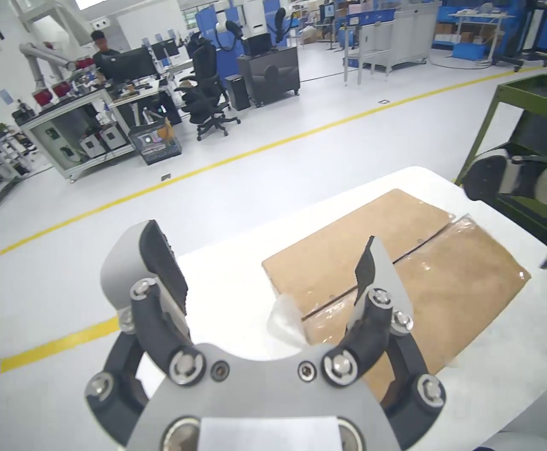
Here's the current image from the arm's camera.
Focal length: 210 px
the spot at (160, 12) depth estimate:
4.274 metres
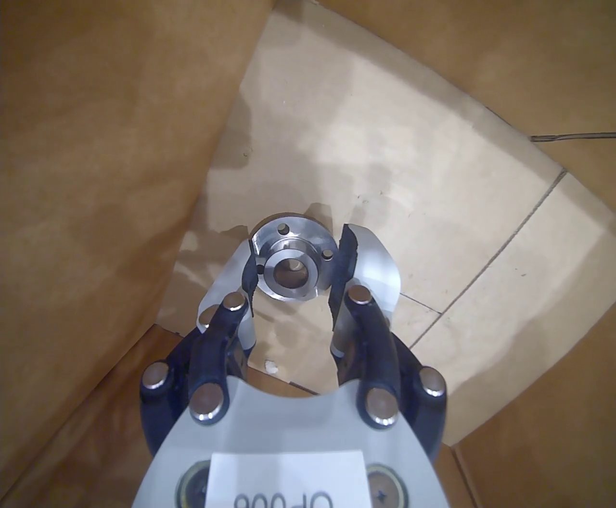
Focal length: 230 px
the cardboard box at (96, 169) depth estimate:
0.060 metres
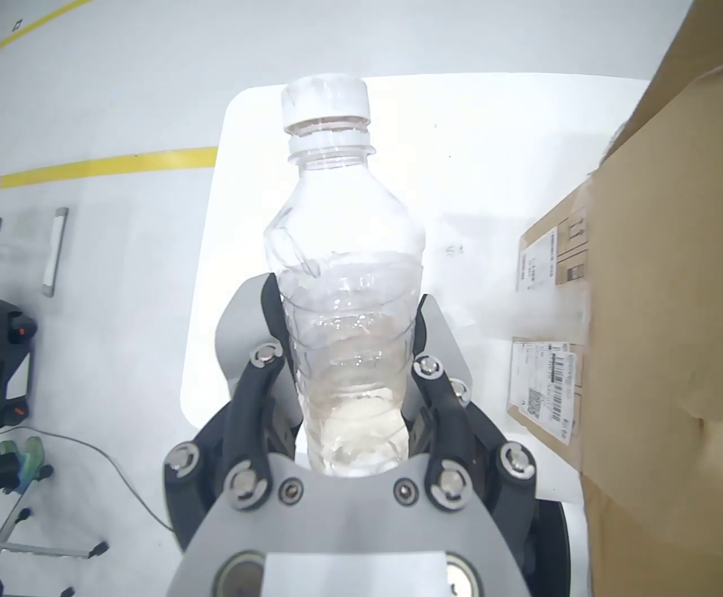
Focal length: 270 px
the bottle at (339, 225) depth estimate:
0.095 metres
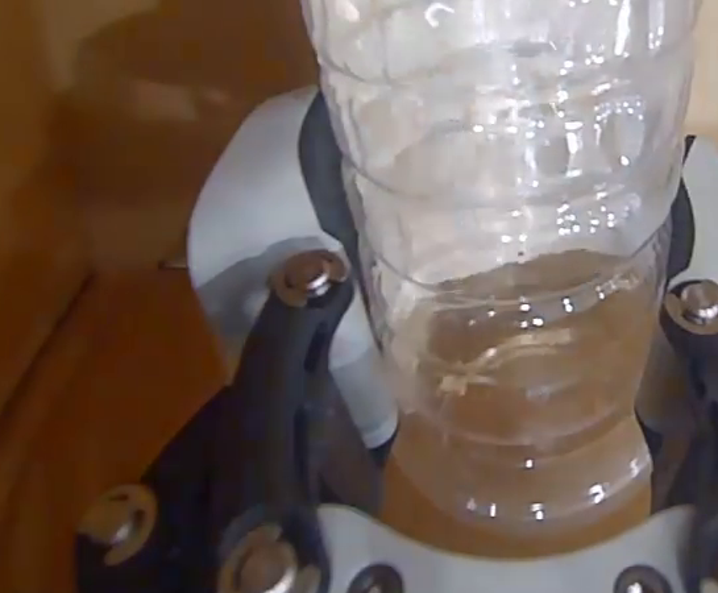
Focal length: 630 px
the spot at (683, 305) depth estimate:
0.085 metres
